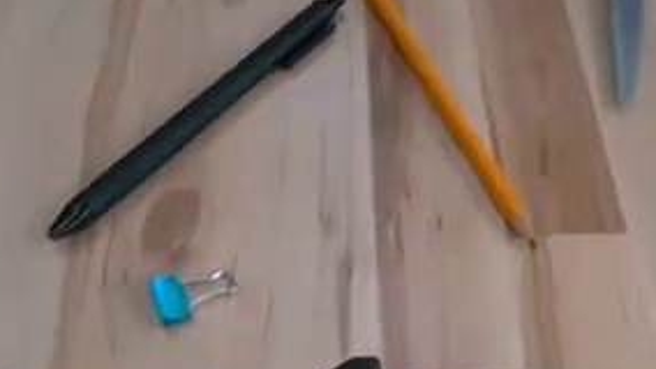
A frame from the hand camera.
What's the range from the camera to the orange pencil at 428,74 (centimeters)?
29.7 cm

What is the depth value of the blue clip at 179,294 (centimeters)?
24.1 cm

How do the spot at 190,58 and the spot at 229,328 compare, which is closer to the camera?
the spot at 229,328

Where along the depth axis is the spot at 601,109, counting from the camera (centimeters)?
28.8 cm

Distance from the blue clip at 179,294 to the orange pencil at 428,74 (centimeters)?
12.6 cm

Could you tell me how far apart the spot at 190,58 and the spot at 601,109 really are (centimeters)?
15.9 cm

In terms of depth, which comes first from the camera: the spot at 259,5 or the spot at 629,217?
the spot at 629,217

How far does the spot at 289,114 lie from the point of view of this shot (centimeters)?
28.9 cm

